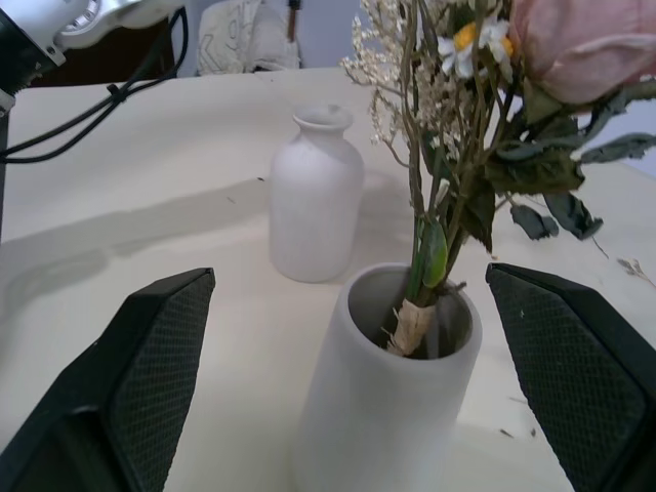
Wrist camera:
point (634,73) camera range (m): 0.105
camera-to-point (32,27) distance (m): 0.243
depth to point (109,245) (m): 0.367
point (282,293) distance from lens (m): 0.342
